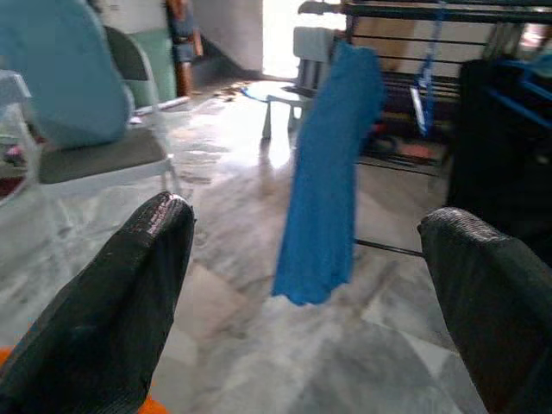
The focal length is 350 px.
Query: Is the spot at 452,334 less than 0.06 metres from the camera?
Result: No.
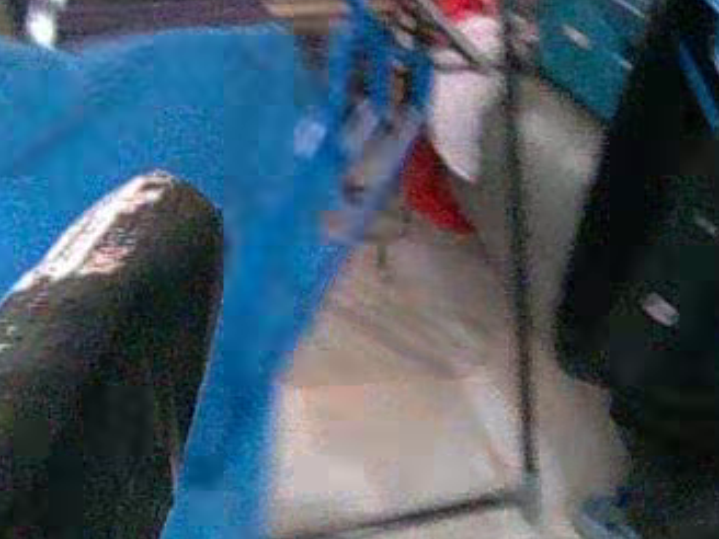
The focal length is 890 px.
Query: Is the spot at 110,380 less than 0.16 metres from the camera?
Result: Yes.
